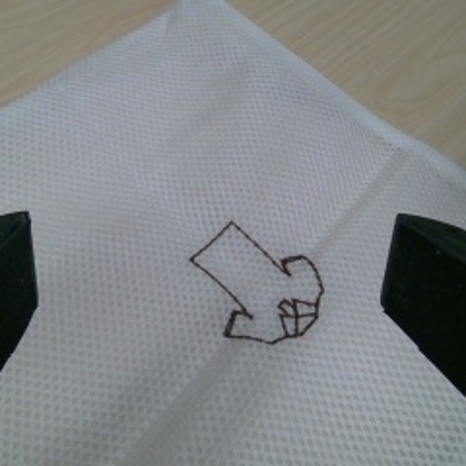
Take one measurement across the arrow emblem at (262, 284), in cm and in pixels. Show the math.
Real size ≈ 6.8 cm
Edge pixels: (234, 222), (287, 339)
Size in the image = √((287 - 234)² + (339 - 222)²) = 128 px
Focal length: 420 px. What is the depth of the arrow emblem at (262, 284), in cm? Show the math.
Depth = focal length · real size / size in the image = 420 · 6.8 / 128 = 22.3 cm
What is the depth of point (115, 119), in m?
0.268
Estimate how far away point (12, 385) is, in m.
0.184
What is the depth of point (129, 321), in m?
0.202
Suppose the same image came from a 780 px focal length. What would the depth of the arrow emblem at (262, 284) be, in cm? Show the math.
Depth = focal length · real size / size in the image = 780 · 6.8 / 128 = 41.4 cm
